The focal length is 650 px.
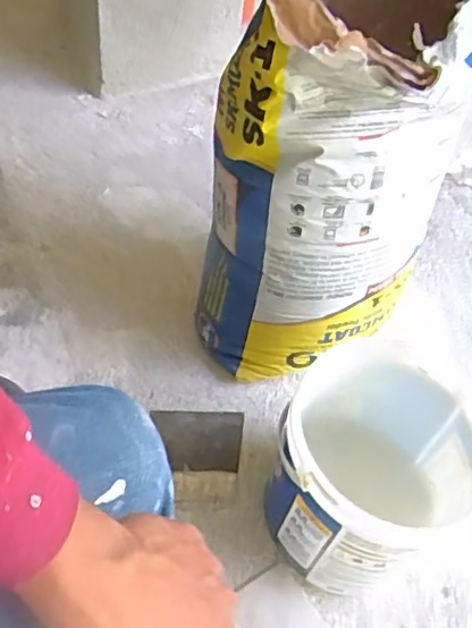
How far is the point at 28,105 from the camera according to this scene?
1.003 metres

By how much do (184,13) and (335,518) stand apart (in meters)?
0.774

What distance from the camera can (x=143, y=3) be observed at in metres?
0.935

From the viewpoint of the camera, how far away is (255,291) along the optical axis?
674 mm

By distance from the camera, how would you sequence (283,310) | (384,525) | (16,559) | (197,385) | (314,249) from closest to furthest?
(16,559), (384,525), (314,249), (283,310), (197,385)

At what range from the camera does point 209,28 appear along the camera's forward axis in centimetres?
98.9

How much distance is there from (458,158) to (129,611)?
105.7 centimetres

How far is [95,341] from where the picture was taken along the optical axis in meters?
0.783

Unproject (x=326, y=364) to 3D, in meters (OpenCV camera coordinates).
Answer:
(0.078, 0.043, 0.574)

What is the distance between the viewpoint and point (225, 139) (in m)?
0.565

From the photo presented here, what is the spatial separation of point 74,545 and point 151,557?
0.053 m

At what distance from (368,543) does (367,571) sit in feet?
0.205

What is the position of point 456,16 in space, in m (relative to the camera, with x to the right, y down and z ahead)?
(0.173, -0.234, 0.498)

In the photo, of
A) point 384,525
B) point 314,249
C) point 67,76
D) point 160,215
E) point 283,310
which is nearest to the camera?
point 384,525

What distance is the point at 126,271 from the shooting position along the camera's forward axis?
83.9cm

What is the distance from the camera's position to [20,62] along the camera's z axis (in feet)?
3.516

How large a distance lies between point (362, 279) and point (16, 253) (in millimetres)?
457

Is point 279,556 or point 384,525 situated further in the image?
point 279,556

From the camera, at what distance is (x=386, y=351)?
60.7 cm

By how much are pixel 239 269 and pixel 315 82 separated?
23.6 cm

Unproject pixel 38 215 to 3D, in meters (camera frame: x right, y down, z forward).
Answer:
(-0.272, -0.135, 0.883)

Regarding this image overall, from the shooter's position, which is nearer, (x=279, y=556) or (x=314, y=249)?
(x=314, y=249)

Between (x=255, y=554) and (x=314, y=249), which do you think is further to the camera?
(x=255, y=554)
